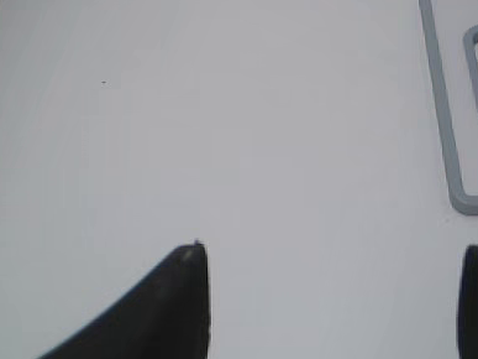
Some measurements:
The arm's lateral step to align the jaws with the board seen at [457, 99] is 3.7 in right.
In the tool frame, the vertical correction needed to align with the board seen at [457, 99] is 2.4 in down.
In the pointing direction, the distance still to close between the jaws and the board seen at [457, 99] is 12.6 in.
